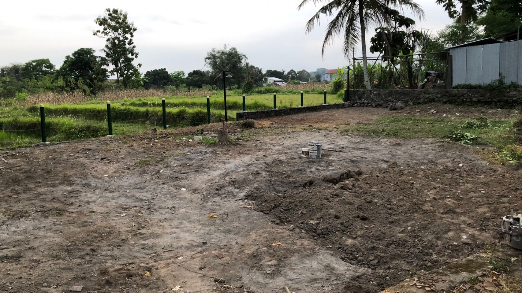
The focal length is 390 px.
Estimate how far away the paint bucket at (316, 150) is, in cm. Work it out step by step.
Edges: (315, 141), (315, 158)
True size ≈ 33.7 cm
Apparent size = 158 − 141 = 17 px
Distance from the camera = focal length × true size / apparent size = 390 × 33.7 / 17 = 773.1 cm
